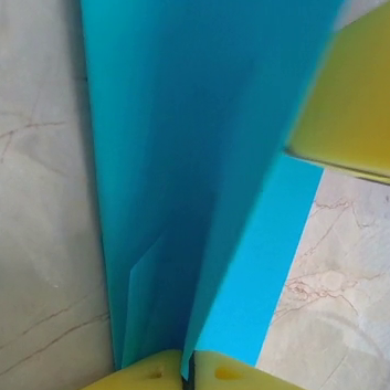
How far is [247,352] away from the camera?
119mm

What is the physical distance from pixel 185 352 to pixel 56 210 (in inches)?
1.41

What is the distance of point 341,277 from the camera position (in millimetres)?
176

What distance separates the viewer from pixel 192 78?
80mm

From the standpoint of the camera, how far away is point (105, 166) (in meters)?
0.074

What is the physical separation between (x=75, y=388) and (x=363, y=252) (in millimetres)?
152

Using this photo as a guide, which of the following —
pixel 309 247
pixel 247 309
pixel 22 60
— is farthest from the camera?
pixel 309 247

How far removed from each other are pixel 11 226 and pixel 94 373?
33mm

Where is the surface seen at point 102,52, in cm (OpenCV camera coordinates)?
(-1.5, -2.3, 7.0)

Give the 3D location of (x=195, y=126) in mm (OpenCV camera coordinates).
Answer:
(0, -13, 82)

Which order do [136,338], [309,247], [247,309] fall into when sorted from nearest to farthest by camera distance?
[136,338] < [247,309] < [309,247]

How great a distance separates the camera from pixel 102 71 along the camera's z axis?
0.231ft

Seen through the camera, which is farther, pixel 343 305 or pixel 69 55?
pixel 343 305

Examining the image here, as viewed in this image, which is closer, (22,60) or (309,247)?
(22,60)

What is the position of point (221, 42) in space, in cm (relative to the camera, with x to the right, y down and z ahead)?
(0.5, -2.7, 7.8)

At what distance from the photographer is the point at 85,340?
0.076 m

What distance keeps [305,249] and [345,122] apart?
8.8cm

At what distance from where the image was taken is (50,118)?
0.067 metres

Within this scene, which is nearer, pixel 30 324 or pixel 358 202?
pixel 30 324

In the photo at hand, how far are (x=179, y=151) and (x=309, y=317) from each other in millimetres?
98

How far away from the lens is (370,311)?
0.705 ft

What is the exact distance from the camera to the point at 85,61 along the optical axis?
7.1 cm
